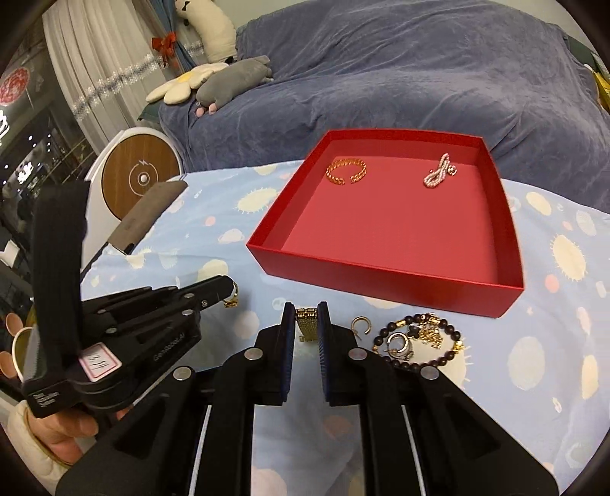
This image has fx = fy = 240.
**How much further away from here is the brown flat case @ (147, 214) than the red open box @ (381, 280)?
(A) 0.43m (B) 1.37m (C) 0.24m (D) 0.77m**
C

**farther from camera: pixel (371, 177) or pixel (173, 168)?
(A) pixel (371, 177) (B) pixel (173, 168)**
B

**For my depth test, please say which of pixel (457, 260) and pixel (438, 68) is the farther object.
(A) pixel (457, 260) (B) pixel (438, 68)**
B

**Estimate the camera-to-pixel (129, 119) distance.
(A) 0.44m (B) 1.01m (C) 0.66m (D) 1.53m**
B

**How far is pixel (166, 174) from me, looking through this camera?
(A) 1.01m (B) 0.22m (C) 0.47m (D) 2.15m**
A

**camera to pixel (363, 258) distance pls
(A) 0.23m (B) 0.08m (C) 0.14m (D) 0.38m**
A

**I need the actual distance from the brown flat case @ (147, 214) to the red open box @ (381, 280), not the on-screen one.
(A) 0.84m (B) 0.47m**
B

